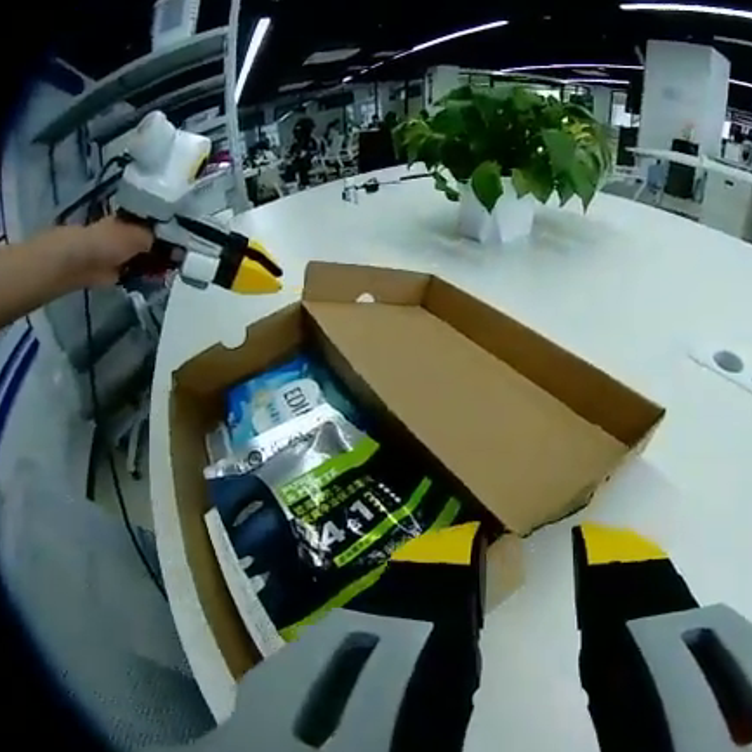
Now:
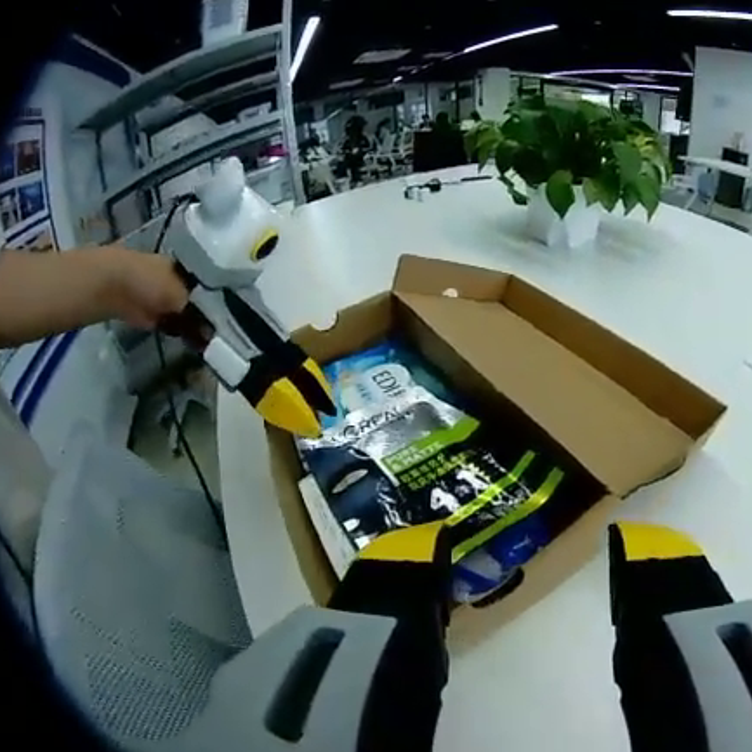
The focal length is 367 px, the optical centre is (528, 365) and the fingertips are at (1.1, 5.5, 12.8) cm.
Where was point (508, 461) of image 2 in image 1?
[404, 490]
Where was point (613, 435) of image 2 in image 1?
[525, 453]
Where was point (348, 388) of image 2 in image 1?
[259, 408]
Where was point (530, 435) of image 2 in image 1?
[424, 461]
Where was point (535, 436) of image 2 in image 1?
[428, 464]
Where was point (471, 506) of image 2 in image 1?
[362, 542]
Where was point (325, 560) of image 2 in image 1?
[231, 597]
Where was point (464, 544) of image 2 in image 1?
[352, 587]
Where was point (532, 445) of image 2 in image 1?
[428, 472]
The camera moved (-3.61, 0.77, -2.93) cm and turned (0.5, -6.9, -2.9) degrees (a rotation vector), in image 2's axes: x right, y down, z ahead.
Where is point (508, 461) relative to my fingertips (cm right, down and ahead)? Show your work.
In image 1: (404, 490)
Lens distortion: too large to triangulate
Estimated depth ≈ 22.1 cm
Right of the camera = (x - centre x) × depth / focal length = (508 - 528) × 22.1 / 367 = -1.2 cm
Down from the camera = (y - centre y) × depth / focal length = (461 - 365) × 22.1 / 367 = 5.8 cm
Offset = (right, down, depth) - fingertips = (-1.2, 5.8, 22.1) - (1.1, 5.5, 12.8) = (-2.3, 0.3, 9.3) cm
If I closed now, would that point be between the fingertips? no
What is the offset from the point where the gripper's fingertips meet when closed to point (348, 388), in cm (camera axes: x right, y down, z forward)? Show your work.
In image 1: (259, 408)
Lens distortion: too large to triangulate
Estimated depth ≈ 31.2 cm
Right of the camera ≈ -16.8 cm
Down from the camera ≈ 2.1 cm
Offset = (right, down, depth) - fingertips = (-16.8, 2.1, 31.2) - (1.1, 5.5, 12.8) = (-17.9, -3.4, 18.4) cm
If I closed now, would that point be between the fingertips? no
